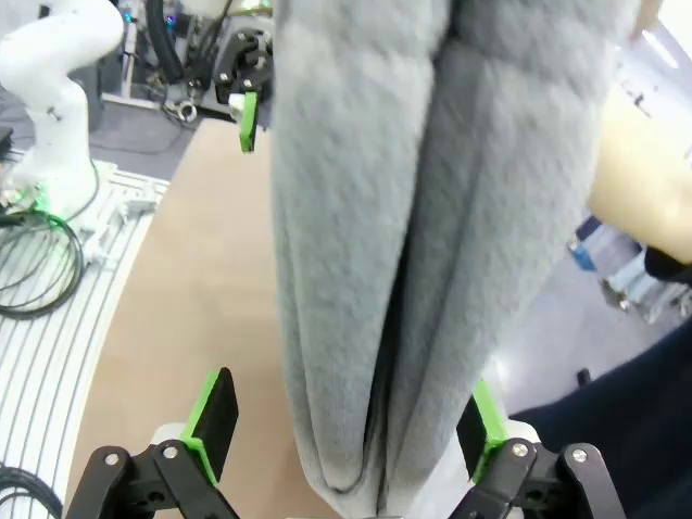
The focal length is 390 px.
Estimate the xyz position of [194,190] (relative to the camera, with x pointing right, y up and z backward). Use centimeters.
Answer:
(-25.7, 11.9, -63.2)

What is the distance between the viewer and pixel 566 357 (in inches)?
82.88

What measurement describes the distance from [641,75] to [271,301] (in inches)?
258.26

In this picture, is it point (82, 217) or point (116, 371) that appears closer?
point (116, 371)

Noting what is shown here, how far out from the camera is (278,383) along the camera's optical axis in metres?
0.469

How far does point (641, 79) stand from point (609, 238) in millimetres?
2935

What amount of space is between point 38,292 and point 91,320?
4.93 inches

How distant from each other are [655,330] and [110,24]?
4259mm

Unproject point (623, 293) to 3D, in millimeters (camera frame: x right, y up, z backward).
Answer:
(2444, -284, -2855)

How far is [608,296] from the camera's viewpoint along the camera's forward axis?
2849 mm

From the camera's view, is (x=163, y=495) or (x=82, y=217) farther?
(x=82, y=217)

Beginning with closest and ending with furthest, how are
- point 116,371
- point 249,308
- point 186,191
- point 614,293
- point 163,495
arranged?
point 163,495 < point 116,371 < point 249,308 < point 186,191 < point 614,293

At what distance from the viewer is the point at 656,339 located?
279.6 cm

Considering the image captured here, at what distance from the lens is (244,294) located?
1.764 feet

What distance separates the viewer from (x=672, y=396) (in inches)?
12.94

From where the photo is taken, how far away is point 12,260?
1.748 feet

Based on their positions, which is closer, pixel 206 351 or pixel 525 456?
pixel 525 456

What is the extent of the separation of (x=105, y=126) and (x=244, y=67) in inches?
93.33

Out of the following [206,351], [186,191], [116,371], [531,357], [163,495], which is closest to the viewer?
[163,495]

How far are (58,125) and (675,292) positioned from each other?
4.127m

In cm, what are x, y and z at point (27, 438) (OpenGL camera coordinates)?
(-45.3, -24.9, -38.0)

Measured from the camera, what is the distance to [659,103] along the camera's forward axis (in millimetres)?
4110

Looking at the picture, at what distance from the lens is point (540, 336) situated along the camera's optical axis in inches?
84.55
